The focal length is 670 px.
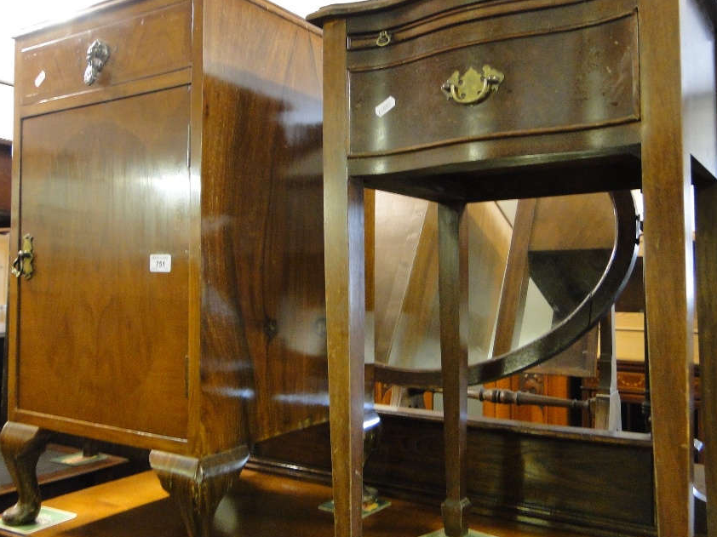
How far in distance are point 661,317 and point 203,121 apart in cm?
73

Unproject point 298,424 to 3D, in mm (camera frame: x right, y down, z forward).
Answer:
(-113, 295, 1278)

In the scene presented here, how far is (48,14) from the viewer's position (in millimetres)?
2743

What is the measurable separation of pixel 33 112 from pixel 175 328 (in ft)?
1.87

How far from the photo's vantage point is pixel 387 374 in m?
1.80

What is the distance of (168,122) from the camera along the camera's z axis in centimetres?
111

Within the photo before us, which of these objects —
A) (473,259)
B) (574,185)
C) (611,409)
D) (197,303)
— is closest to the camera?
(197,303)

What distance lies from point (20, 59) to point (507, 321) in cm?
148

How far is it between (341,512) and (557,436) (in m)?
0.50

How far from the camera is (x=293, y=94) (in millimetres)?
1254

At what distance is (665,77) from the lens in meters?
0.74

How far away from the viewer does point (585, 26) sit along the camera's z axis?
0.80 metres

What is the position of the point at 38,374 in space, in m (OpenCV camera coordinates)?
(-0.62, 0.21, 1.32)

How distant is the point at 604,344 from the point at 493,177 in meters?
0.63

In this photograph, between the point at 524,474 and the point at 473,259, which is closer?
the point at 524,474

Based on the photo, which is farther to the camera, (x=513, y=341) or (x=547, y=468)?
(x=513, y=341)

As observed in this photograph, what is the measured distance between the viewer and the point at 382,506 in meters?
1.43

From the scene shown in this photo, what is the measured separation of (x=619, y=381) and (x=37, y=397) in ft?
7.64

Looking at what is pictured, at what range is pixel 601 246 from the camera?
2032 mm

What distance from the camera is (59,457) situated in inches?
86.1

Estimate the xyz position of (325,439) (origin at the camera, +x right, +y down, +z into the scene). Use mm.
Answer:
(-78, 407, 1608)

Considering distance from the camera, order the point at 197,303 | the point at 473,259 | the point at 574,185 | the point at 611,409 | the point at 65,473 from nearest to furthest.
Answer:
the point at 197,303
the point at 574,185
the point at 611,409
the point at 65,473
the point at 473,259

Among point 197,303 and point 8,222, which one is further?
point 8,222
